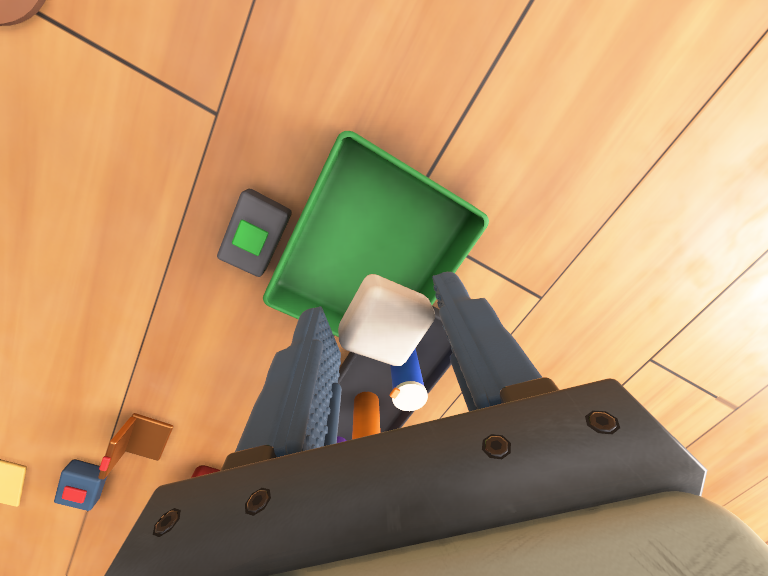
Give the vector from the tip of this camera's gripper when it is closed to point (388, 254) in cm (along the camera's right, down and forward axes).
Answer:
(0.3, -3.9, 10.2)

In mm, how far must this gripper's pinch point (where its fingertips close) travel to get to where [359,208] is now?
113

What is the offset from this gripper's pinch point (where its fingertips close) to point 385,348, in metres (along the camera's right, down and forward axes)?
(0.001, 0.015, 0.000)

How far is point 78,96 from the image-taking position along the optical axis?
0.205m

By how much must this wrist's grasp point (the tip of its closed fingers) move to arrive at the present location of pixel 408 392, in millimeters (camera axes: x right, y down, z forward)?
(18, 63, 86)

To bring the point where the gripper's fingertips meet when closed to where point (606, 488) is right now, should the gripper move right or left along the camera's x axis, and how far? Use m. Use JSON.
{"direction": "right", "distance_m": 0.031}

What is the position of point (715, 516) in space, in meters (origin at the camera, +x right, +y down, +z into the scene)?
(0.040, 0.028, 0.040)

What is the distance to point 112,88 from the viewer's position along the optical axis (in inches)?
8.03

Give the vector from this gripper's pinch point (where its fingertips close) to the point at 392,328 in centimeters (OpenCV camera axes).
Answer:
(0.4, 0.5, -0.5)

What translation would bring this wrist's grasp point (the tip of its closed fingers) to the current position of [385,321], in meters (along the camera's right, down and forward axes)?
(0.001, 0.002, -0.007)

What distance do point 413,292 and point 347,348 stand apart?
0.132 ft

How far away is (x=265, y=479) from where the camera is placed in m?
0.063

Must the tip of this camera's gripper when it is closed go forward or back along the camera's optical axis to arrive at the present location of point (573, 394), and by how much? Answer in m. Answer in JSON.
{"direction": "back", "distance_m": 0.092}

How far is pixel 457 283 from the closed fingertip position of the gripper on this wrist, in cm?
3.9

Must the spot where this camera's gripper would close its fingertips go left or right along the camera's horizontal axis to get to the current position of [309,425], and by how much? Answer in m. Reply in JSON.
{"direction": "left", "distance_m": 0.022}

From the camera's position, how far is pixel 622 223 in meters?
0.257

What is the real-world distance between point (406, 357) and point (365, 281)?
4.2 centimetres

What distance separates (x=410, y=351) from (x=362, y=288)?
0.126ft

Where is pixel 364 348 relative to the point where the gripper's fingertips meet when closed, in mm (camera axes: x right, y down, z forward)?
(-9, 15, -2)

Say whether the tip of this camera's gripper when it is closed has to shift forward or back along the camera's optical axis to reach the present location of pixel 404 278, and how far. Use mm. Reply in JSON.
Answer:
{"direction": "forward", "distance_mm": 112}
